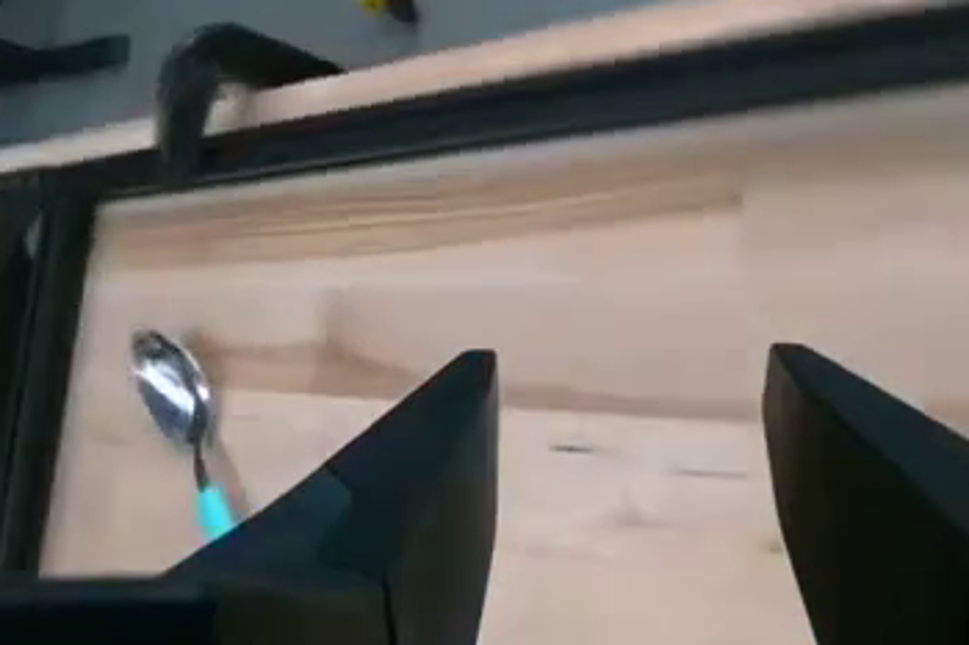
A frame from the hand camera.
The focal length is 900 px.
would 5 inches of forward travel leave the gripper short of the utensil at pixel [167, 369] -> Yes.
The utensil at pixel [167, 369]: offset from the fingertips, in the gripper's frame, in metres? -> Left: 0.183 metres, down: 0.150 metres, forward: 0.267 metres.
